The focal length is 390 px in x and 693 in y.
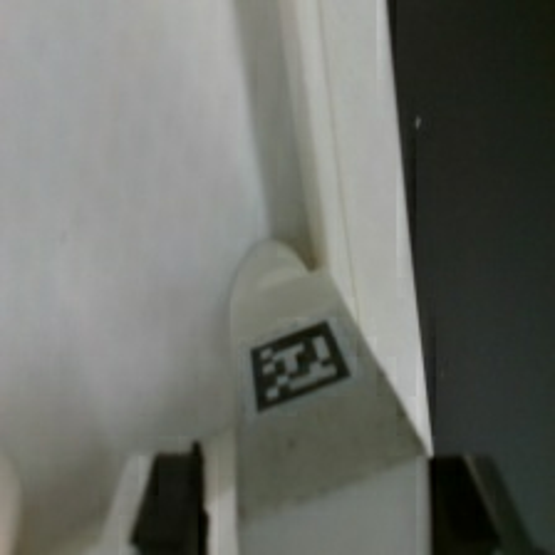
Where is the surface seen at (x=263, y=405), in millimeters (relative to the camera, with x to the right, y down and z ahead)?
(-4, 16, 83)

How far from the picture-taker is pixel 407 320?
135 mm

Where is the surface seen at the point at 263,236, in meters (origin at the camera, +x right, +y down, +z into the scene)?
(-0.007, -0.008, 0.149)

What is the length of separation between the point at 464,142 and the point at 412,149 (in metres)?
0.02

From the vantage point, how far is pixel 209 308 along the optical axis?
0.15 metres

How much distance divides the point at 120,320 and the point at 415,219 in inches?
4.65

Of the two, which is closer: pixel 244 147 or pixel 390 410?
pixel 390 410

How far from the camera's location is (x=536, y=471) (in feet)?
0.63

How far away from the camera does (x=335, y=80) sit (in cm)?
12.1

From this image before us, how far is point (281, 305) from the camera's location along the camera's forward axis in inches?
4.39

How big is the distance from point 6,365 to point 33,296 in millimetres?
17

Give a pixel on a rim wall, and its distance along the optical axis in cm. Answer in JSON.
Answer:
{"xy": [348, 149], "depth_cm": 12.4}

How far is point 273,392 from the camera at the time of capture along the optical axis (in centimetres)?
8.5

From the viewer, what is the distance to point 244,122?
0.14 meters

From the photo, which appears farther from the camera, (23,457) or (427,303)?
(427,303)

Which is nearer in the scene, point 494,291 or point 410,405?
point 410,405

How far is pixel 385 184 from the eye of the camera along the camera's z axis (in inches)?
5.02

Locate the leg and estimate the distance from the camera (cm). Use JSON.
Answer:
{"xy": [303, 365], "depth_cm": 8.9}

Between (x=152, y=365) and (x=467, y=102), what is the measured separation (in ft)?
0.45
